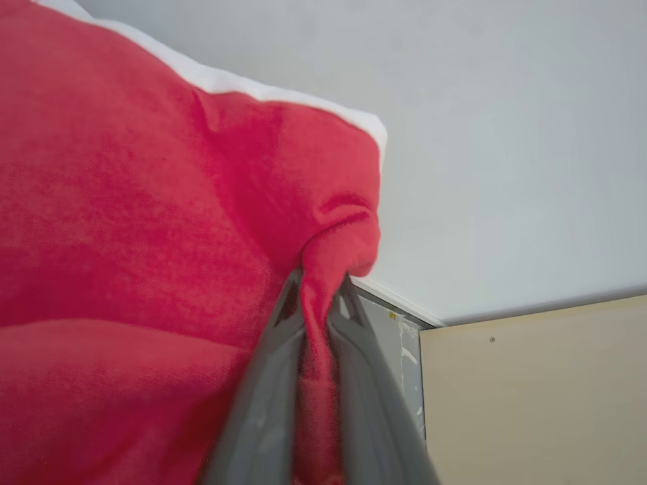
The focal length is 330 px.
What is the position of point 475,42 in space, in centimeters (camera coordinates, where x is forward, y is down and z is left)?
(30.8, -18.3, -14.0)

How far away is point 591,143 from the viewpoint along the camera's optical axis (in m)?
0.370

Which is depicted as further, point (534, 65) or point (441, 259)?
point (441, 259)

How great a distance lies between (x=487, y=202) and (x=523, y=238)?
0.113m

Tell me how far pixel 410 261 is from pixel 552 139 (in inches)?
11.27

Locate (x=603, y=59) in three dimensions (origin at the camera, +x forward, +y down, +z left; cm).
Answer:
(30.2, -17.1, -26.1)

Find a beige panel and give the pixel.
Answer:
[593, 391]

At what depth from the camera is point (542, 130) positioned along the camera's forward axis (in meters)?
0.368

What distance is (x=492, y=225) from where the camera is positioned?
0.501 m

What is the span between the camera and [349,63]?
335mm

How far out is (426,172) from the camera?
43.2 centimetres

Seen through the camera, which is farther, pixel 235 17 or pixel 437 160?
pixel 437 160

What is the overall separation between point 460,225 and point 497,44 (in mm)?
260

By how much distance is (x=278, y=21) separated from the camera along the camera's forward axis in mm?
311

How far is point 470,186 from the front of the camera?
444mm

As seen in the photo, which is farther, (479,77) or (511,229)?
(511,229)

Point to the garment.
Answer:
(100, 236)

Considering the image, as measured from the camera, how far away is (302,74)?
0.348 metres

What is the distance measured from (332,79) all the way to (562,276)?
1.739 feet
